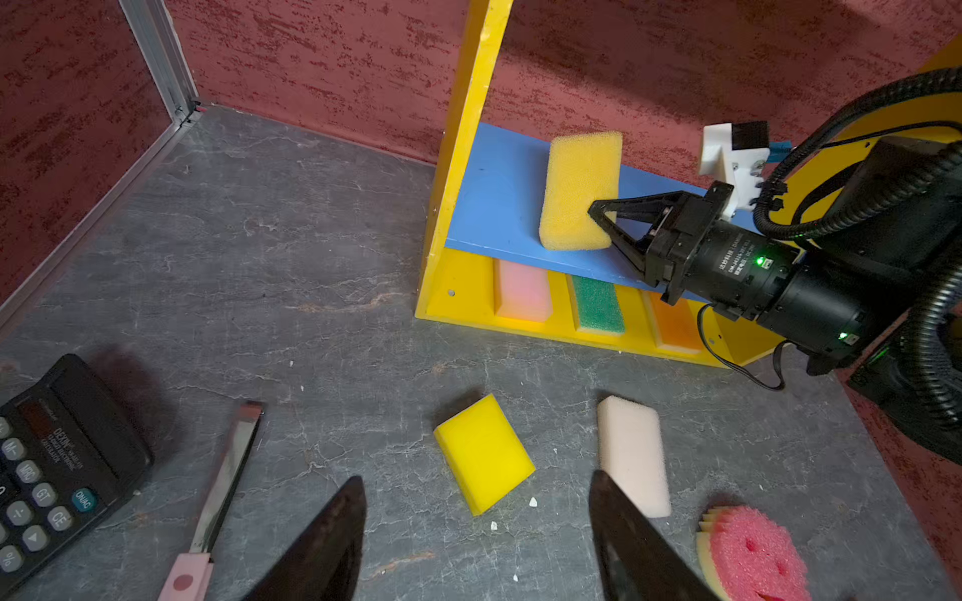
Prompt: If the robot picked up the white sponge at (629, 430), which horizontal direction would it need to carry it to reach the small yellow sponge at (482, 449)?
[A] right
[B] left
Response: B

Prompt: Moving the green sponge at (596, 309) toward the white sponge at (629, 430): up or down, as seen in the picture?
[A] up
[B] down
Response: B

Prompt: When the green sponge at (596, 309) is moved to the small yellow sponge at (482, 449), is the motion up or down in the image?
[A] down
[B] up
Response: A

